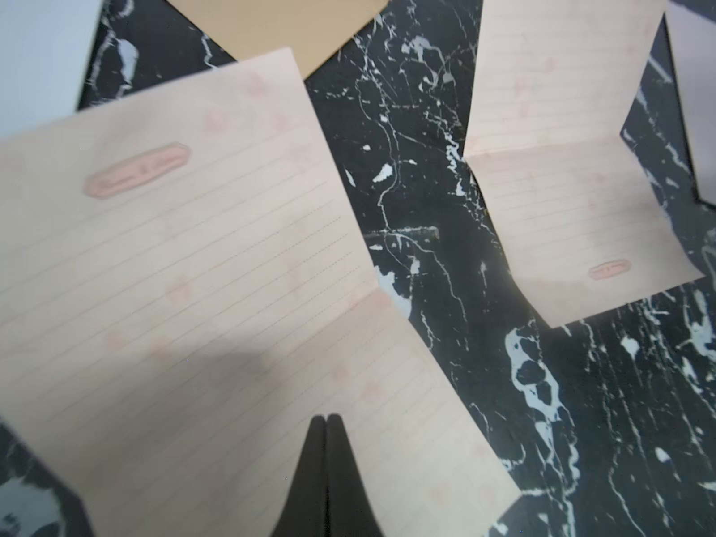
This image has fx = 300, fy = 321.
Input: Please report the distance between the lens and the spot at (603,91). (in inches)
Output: That's 8.3 inches.
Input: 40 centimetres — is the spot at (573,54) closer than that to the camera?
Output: Yes.
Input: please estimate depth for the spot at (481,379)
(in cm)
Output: Approximately 15.4 centimetres.
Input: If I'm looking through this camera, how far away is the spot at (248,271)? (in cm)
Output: Roughly 13.1 centimetres from the viewpoint.
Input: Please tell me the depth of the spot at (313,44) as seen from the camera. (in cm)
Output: It's roughly 18.0 centimetres from the lens.
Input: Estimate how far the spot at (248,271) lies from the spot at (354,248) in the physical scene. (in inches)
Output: Around 2.1 inches, point to point.
